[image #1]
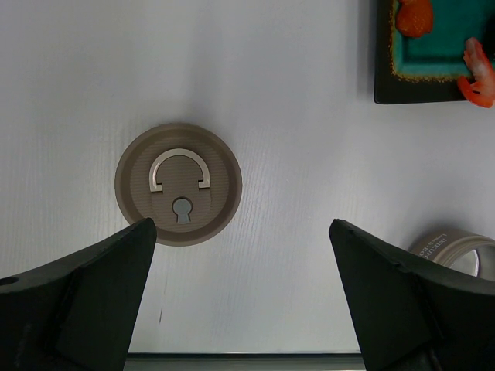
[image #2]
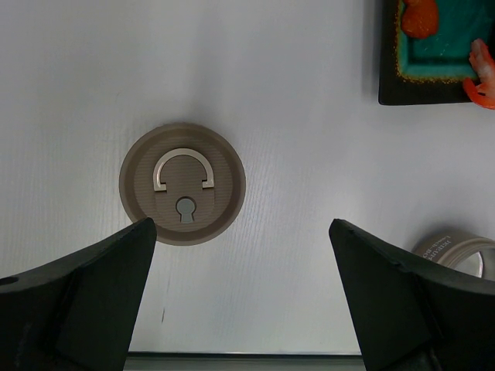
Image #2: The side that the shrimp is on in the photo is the right.
